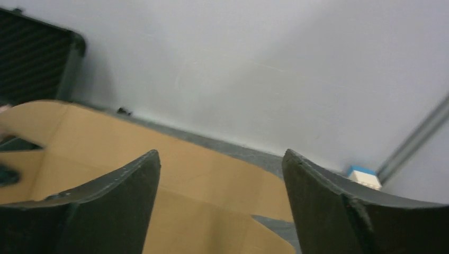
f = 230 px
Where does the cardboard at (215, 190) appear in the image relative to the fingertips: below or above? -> below
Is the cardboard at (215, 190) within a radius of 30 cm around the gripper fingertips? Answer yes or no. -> yes
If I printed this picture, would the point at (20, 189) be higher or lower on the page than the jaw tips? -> lower
